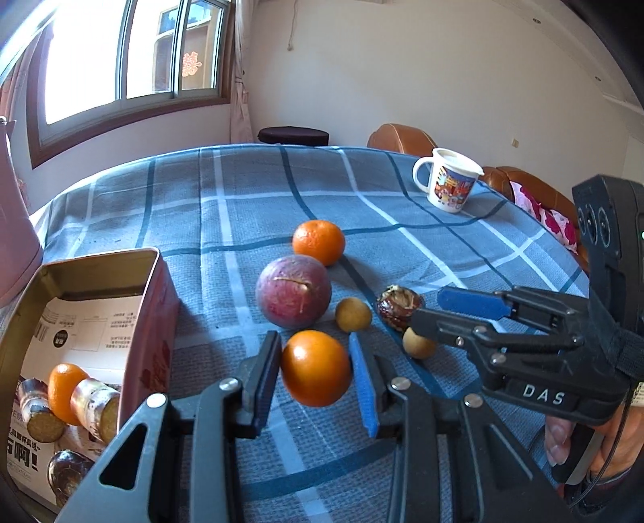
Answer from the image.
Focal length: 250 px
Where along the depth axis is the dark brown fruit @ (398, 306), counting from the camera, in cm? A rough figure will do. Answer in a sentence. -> The estimated depth of the dark brown fruit @ (398, 306) from the camera is 17 cm.
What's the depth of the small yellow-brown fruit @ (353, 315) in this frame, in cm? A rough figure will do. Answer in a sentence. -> The small yellow-brown fruit @ (353, 315) lies at roughly 16 cm from the camera.
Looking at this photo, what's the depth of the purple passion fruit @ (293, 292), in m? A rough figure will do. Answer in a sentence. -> The purple passion fruit @ (293, 292) is at a depth of 0.14 m.
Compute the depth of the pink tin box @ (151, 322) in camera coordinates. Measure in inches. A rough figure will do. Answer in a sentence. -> Looking through the camera, the pink tin box @ (151, 322) is about 5 in away.
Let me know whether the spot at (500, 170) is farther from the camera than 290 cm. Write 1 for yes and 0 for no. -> 0
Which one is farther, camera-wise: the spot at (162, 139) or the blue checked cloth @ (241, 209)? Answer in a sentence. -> Out of the spot at (162, 139) and the blue checked cloth @ (241, 209), the one further from the camera is the spot at (162, 139).
